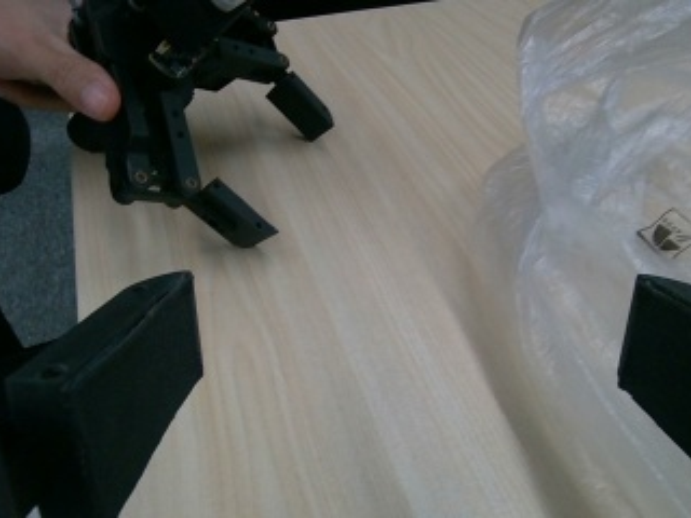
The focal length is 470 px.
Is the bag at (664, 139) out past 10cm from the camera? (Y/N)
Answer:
Y.
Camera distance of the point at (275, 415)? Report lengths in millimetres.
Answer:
About 198mm.
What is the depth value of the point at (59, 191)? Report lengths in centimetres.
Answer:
Looks like 111.4cm.
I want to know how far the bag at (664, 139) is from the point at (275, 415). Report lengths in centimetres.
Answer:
They're about 26.9cm apart.
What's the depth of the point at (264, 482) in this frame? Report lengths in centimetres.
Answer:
The point at (264, 482) sits about 18.2cm away.
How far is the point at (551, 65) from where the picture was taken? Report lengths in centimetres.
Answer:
Estimated at 18.8cm.
